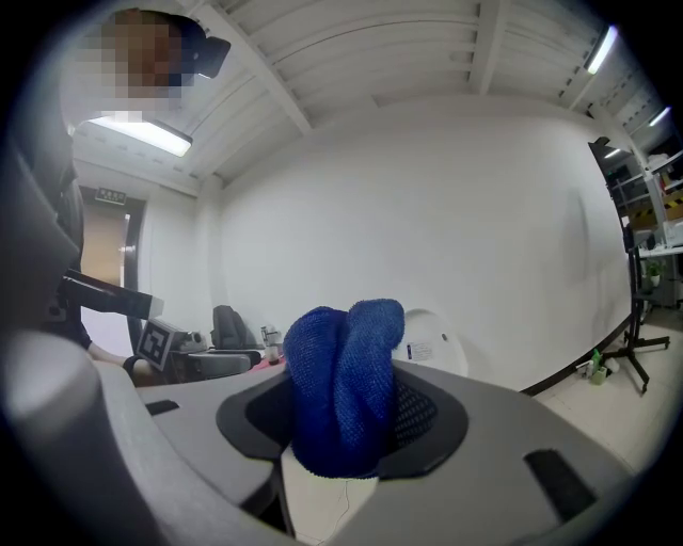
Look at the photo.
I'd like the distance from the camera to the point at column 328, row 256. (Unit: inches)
I'd estimate 44.6 in.
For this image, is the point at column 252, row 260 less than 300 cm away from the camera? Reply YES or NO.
YES
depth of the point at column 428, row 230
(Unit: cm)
It's 93.7 cm away.
